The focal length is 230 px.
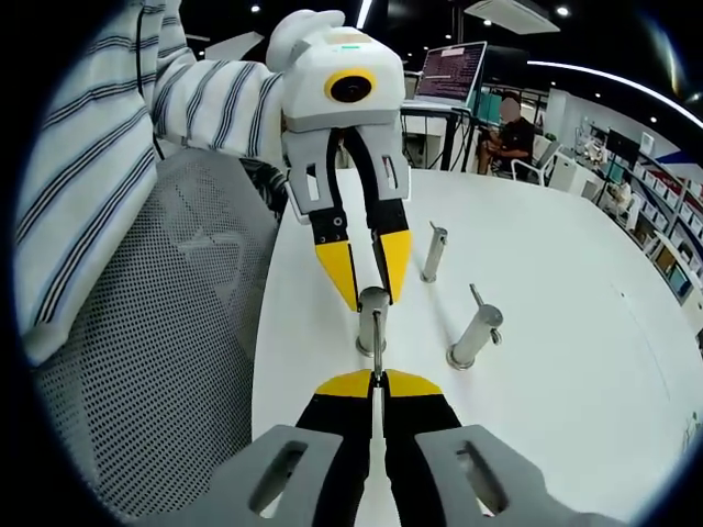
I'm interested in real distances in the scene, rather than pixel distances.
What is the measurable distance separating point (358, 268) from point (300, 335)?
0.339ft

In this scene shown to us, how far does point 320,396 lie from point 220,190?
0.257 m

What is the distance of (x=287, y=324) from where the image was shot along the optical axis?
20.3cm

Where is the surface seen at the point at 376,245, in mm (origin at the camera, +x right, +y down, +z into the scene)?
(6, -15, 153)

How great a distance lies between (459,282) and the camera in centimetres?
25.2

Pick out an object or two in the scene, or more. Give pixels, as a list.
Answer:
- cotter pin [377, 334]

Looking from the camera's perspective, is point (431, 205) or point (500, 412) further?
point (431, 205)

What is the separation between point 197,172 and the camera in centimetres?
19.3

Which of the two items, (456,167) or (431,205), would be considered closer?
(431,205)

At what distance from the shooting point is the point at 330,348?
18.8cm

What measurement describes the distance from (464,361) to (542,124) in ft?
20.536

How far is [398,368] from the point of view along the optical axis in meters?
0.176

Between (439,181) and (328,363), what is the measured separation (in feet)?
1.517

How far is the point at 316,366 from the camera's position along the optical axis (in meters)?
0.175

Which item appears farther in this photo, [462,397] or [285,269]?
[285,269]

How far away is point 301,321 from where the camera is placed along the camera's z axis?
20.8cm

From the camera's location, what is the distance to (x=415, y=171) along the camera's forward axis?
1.726 ft

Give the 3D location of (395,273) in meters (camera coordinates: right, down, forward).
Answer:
(0.019, 0.004, 0.151)
